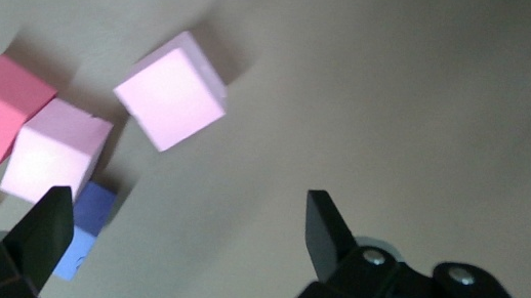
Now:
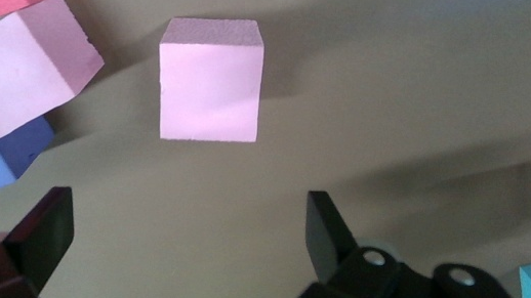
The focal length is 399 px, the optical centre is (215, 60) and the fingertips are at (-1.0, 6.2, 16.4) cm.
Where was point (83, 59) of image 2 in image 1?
[91, 131]
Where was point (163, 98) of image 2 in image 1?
[144, 123]
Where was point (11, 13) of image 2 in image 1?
[21, 128]
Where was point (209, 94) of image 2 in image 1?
[170, 101]
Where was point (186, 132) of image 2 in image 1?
[175, 136]
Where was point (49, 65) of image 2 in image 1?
[62, 146]
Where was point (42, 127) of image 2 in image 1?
[103, 194]
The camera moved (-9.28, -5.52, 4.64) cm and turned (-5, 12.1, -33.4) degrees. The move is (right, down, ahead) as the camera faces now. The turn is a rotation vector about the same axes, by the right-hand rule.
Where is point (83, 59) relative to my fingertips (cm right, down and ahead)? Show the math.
Match in image 1: (91, 131)
Lens distortion: small
With the camera's turn undone = (91, 131) rotated by (5, -12.1, 33.4) degrees = (-15, -10)
Parallax in x = -15 - 83 = -98 px
Pixels from centre = -15 - 215 = -230 px
Depth = (focal length * move right - pixels from centre * move ahead) / parallax = (399 * (-9.28) - (-230) * 4.64) / (-98) = (-3702.72 - (-1067.2)) / (-98) = -2635.52 / (-98) = 26.9 cm
Right of the camera = (x - centre x) * depth / focal length = (83 - 215) * 26.9 / 399 = -8.9 cm
Down from the camera = (y - centre y) * depth / focal length = (59 - 60) * 26.9 / 399 = -0.1 cm
From the fingertips = (right, down, depth) - fingertips = (-8.9, -0.1, 26.9) - (-1.0, 6.2, 16.4) = (-7.9, -6.3, 10.5) cm
Would the fingertips close on that exact spot? no
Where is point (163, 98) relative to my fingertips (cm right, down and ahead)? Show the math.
Match in image 1: (144, 123)
Lens distortion: small
With the camera's turn undone = (144, 123) rotated by (5, -12.1, 33.4) degrees = (43, 15)
Parallax in x = 43 - 163 = -120 px
Pixels from centre = 43 - 215 = -172 px
Depth = (focal length * move right - pixels from centre * move ahead) / parallax = (399 * (-9.28) - (-172) * 4.64) / (-120) = (-3702.72 - (-798.08)) / (-120) = -2904.64 / (-120) = 24.2 cm
Right of the camera = (x - centre x) * depth / focal length = (163 - 215) * 24.2 / 399 = -3.2 cm
Down from the camera = (y - centre y) * depth / focal length = (98 - 60) * 24.2 / 399 = 2.3 cm
From the fingertips = (right, down, depth) - fingertips = (-3.2, 2.3, 24.2) - (-1.0, 6.2, 16.4) = (-2.2, -3.9, 7.8) cm
Would the fingertips close on that exact spot? no
